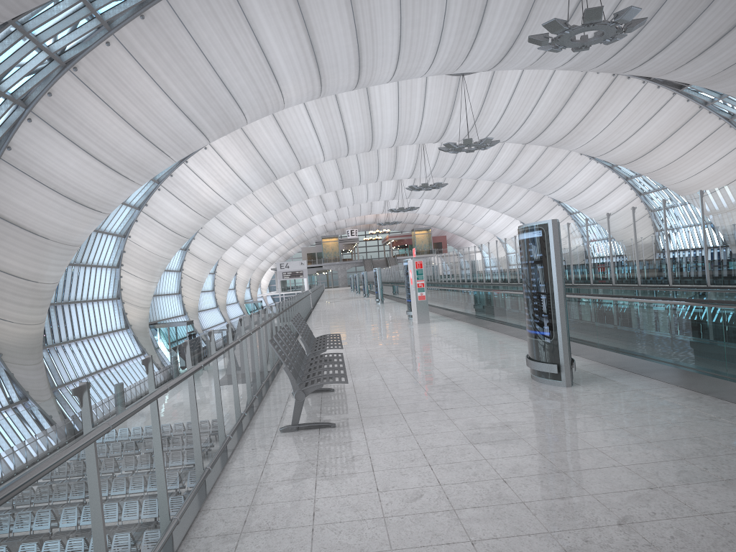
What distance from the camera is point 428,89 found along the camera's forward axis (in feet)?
142

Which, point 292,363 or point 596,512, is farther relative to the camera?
point 292,363

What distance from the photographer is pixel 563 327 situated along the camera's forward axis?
7102 mm

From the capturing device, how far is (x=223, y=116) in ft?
98.1

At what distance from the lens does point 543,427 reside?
5.47m

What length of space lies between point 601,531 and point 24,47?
2389cm

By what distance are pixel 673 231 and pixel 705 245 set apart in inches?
32.6

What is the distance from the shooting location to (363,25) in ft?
88.7

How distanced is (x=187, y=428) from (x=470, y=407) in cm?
309

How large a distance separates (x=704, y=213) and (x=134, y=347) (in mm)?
43706

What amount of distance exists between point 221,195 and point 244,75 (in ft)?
66.3

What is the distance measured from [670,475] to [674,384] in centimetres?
301

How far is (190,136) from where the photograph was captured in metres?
30.0

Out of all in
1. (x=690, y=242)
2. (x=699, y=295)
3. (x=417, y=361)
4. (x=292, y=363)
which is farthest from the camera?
(x=417, y=361)

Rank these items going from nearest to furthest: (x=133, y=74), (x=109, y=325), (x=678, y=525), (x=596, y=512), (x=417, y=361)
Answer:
(x=678, y=525) < (x=596, y=512) < (x=417, y=361) < (x=133, y=74) < (x=109, y=325)

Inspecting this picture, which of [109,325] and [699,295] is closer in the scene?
[699,295]

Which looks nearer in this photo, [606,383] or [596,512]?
[596,512]

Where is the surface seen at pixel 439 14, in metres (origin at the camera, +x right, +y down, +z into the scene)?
(3.08, -11.25, 27.45)

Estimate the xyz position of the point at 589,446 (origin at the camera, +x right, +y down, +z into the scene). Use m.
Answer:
(1.66, 1.28, 4.79)

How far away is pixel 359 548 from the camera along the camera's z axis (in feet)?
11.0

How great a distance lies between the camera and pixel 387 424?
6.07 metres

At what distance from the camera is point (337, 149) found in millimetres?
48413

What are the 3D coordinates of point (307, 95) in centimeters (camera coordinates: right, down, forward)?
(-303, -914, 3222)
